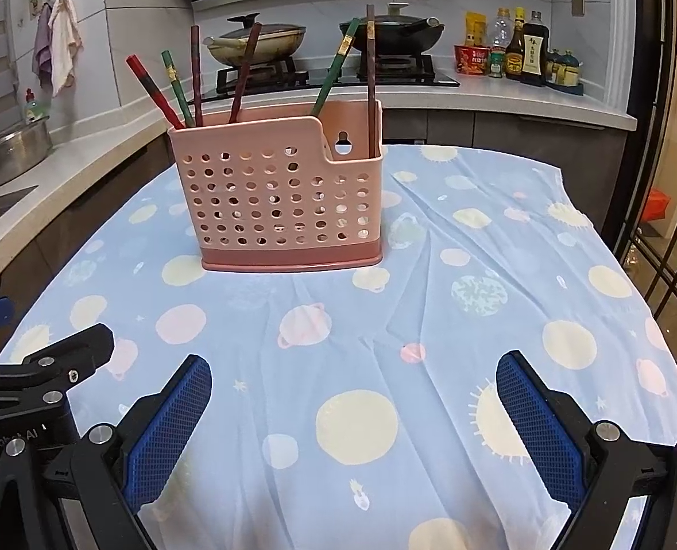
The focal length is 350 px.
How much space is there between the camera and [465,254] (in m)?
0.339

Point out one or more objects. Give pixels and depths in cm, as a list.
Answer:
- blue planet-print cloth (399,333): 26.8 cm
- pink perforated utensil holder (284,201): 29.6 cm

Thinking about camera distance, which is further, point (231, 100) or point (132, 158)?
point (231, 100)

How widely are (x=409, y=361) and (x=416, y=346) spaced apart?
0.051ft

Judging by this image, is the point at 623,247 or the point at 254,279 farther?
the point at 623,247

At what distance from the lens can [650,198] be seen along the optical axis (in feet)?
3.165

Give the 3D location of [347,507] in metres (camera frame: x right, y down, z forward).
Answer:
(0.004, 0.131, 0.169)

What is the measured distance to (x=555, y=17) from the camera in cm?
92.3

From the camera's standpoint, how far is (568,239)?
1.147 ft

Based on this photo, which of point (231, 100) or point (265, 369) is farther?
point (231, 100)

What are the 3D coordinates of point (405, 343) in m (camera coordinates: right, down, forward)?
(0.049, 0.052, 0.260)

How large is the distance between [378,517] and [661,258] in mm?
1107

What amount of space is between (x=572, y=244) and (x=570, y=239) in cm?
1.1

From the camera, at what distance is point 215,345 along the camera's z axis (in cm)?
26.7

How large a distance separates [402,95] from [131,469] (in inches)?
33.01

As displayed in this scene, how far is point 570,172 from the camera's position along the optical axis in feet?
2.694

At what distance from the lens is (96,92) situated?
731 mm

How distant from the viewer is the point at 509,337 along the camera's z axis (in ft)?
0.828
